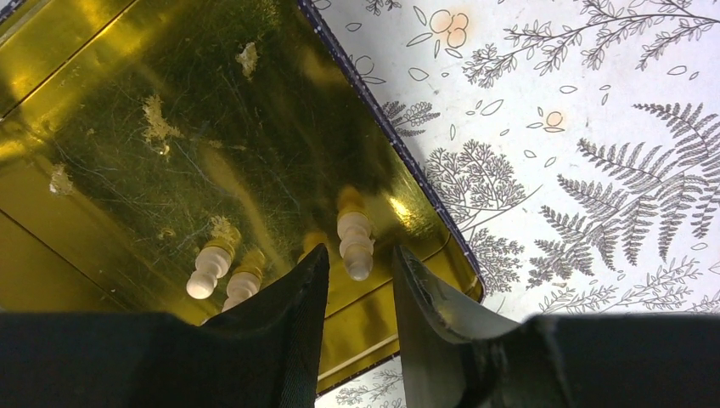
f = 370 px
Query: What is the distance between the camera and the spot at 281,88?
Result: 15.6 centimeters
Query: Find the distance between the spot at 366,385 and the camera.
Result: 24.3 centimeters
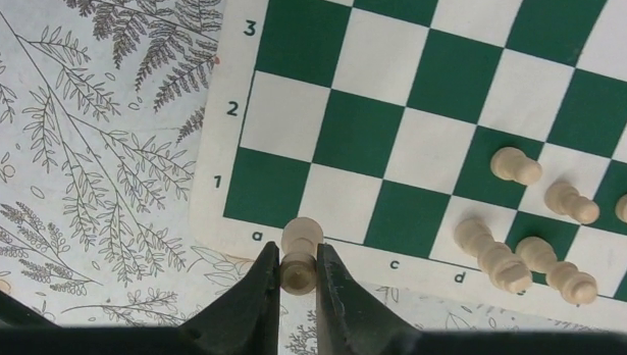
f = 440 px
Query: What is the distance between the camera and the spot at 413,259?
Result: 23.6 centimeters
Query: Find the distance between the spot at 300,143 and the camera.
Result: 21.7 centimeters
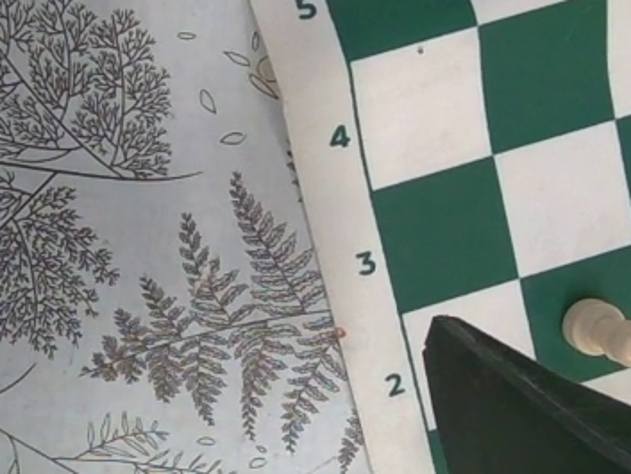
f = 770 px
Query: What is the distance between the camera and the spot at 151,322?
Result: 21.5 centimeters
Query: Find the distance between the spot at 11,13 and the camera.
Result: 19.5 centimeters
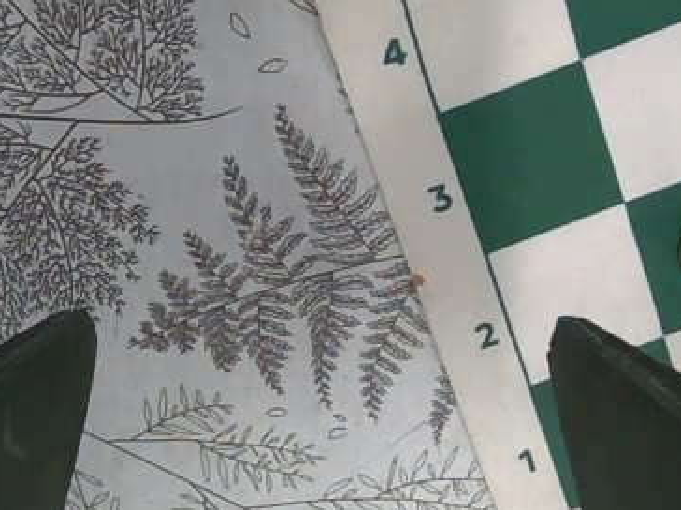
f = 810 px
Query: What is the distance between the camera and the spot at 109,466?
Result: 21.2 centimeters
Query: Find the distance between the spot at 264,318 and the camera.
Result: 20.5 centimeters
